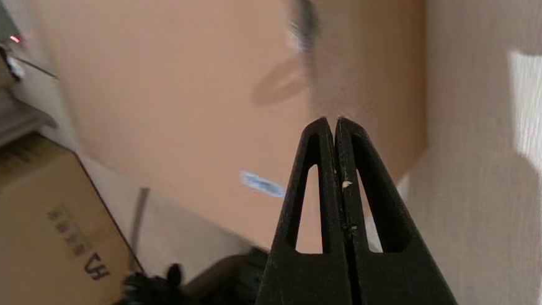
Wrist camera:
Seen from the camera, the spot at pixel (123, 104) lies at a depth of 343 mm.
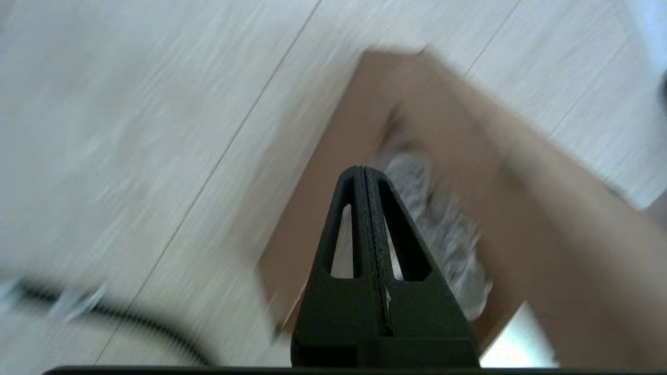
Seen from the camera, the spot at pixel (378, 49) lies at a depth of 348 mm.
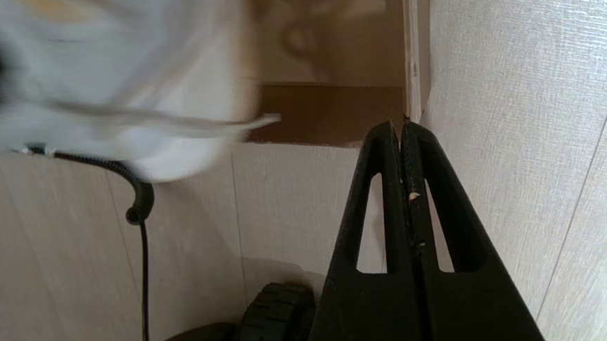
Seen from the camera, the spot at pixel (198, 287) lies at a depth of 733 mm.
